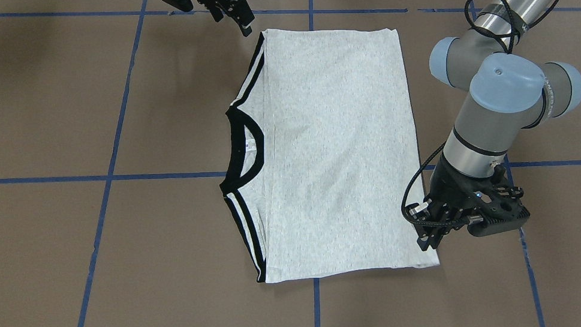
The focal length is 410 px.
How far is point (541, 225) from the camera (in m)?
0.81
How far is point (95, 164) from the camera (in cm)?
82.0
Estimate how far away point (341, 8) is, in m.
1.01
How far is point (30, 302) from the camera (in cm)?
71.7
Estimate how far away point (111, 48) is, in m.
0.93
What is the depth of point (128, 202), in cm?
79.1
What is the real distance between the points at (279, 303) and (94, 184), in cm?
42.7
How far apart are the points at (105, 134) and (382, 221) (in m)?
0.59
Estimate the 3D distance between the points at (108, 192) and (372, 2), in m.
0.71
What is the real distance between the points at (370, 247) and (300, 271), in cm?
13.4
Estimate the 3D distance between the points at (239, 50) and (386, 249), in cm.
54.1
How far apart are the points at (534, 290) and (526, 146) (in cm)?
28.7
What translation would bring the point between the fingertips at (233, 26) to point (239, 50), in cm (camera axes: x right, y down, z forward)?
0.4, 4.5, 3.8
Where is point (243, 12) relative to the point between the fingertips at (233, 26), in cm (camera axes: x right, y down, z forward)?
4.4, -0.8, -9.4
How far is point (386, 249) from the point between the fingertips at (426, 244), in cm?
10.7
